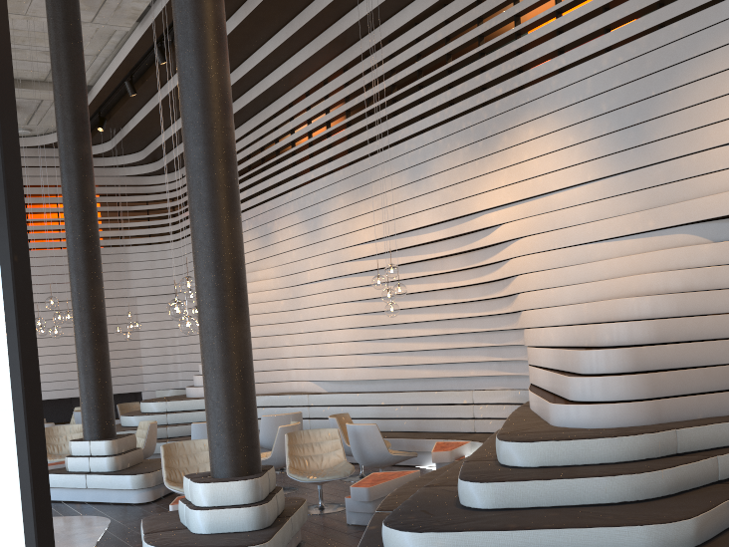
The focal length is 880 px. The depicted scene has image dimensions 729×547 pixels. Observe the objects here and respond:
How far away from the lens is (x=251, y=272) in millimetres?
14562

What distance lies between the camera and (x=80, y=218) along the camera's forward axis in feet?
33.6

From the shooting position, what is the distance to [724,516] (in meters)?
4.87

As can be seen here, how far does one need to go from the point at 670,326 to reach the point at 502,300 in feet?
11.3

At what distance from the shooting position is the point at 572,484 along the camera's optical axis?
5033 mm

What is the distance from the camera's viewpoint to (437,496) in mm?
5706

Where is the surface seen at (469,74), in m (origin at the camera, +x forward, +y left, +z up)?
(9.49, -1.11, 2.08)

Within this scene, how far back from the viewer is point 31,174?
1802 centimetres

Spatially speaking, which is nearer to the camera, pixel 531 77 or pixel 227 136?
pixel 227 136

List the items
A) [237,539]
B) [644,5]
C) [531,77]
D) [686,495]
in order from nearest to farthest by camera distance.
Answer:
1. [686,495]
2. [237,539]
3. [644,5]
4. [531,77]

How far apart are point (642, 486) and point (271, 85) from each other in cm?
948

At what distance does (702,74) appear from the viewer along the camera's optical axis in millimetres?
6850

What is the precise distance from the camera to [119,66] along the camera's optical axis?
44.3 ft

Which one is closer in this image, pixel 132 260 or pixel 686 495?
pixel 686 495

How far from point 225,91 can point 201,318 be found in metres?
1.64

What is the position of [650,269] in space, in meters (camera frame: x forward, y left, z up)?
(7.04, -2.29, 0.03)

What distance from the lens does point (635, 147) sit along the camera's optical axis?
7.43 meters

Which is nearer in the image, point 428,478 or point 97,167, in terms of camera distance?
point 428,478

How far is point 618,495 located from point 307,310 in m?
8.36

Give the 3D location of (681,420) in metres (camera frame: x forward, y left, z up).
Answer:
(5.89, -2.17, -1.00)

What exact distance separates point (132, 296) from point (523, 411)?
12.6 m

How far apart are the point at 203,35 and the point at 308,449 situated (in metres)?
4.17

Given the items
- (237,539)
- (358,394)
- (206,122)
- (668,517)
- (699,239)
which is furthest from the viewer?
(358,394)
